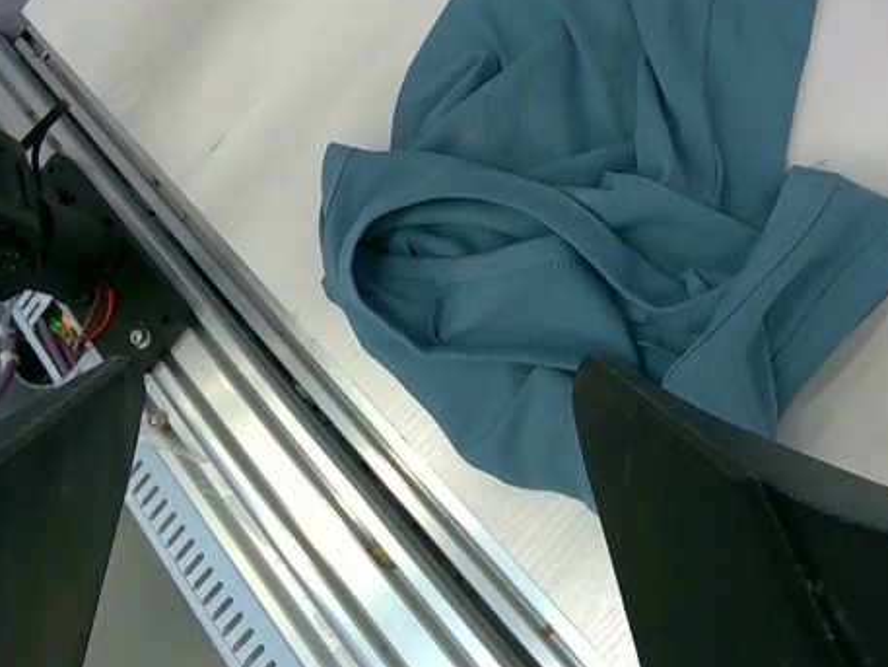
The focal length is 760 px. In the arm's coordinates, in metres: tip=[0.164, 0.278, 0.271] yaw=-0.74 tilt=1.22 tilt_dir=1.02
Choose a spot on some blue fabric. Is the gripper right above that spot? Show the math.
Blue fabric: at (583, 195)
Going straight down, the gripper lands at: (610, 454)
Error right in the image ≈ 0.007 m, ignoring height (the point only appears left of the landing spot because of the viewpoint)
Error up in the image ≈ 0.118 m
Image right, in the arm's axes = (cos(yaw), sin(yaw)) = (cos(-0.74), sin(-0.74)) = (0.738, -0.674)
Image up, in the arm's axes = (-sin(yaw), cos(yaw)) = (0.674, 0.738)
Move = error right · image right + error up · image up = 0.007 · (0.738, -0.674) + 0.118 · (0.674, 0.738) = (0.085, 0.082) m
Goal = tip + move = (0.164, 0.278) + (0.085, 0.082) = (0.249, 0.360) m
Distance to move = √(0.085² + 0.082²) = 0.118 m
Lined up (within 0.02 m)? 0.118 ≥ 0.02, so no
